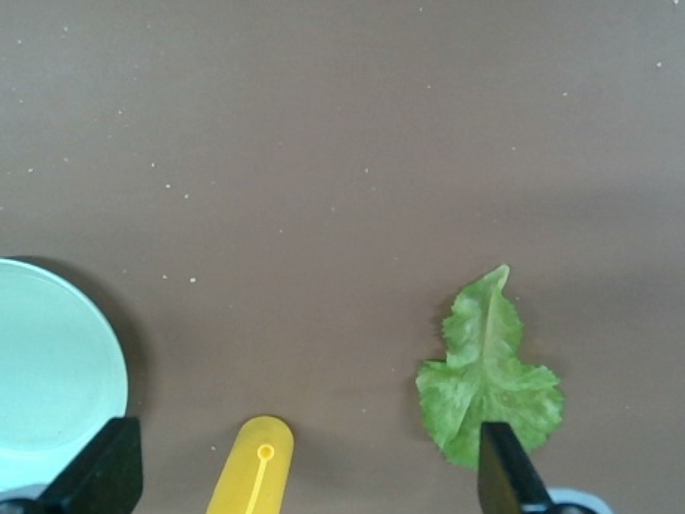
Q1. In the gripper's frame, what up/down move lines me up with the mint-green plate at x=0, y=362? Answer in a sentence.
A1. The up/down move of the end effector in its own frame that lines it up with the mint-green plate at x=0, y=362 is 3.5 inches down.

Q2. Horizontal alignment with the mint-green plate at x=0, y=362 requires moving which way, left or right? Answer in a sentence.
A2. The lateral correction needed for the mint-green plate is to the left.

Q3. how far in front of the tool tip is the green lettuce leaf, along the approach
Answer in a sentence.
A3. Along the tool axis, the green lettuce leaf sits beyond the tool tip by 11.3 inches.

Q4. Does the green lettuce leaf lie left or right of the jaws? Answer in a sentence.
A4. In this image, the green lettuce leaf sits on the gripper's right.

